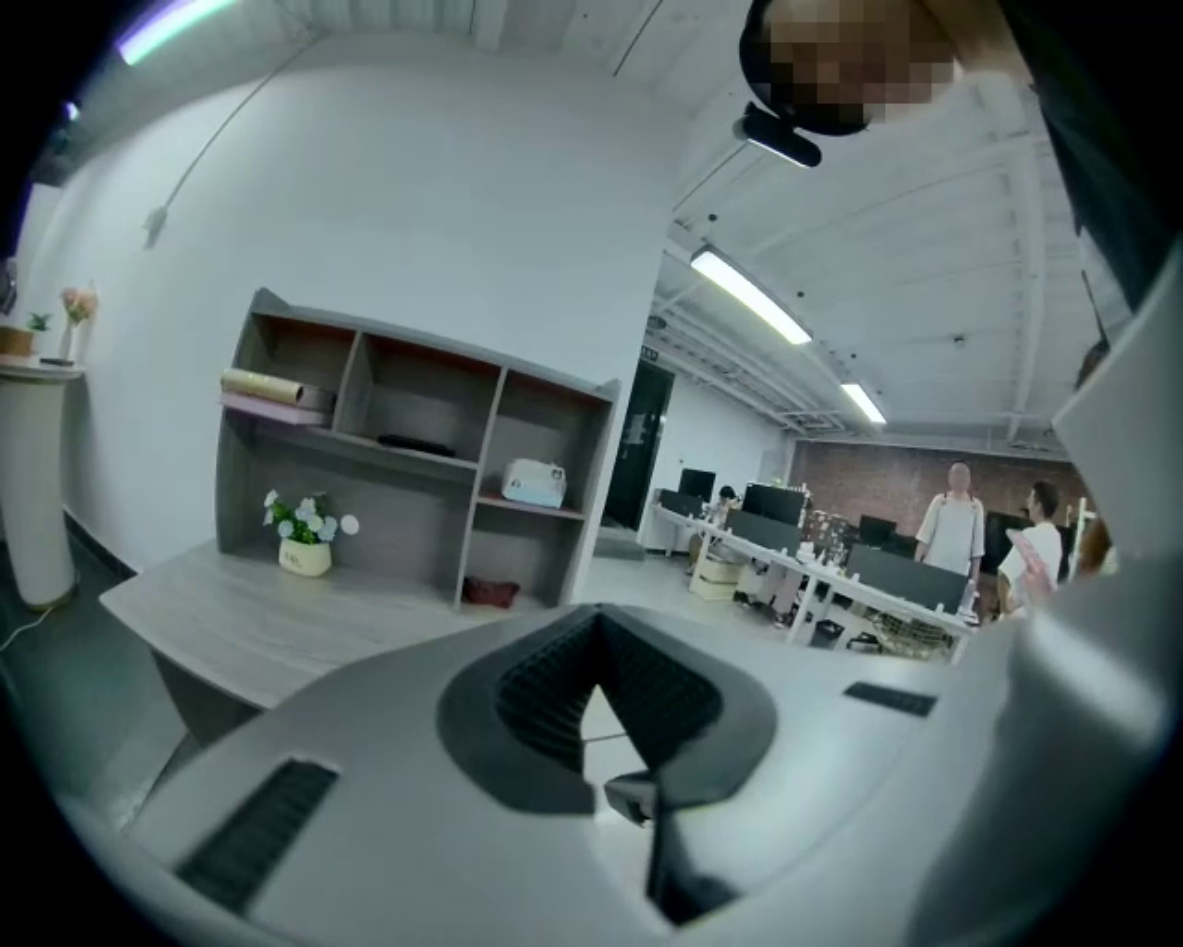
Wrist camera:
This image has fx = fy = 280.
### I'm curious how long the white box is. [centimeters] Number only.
14.2

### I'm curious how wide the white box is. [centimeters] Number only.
9.8

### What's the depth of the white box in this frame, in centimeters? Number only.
59.7

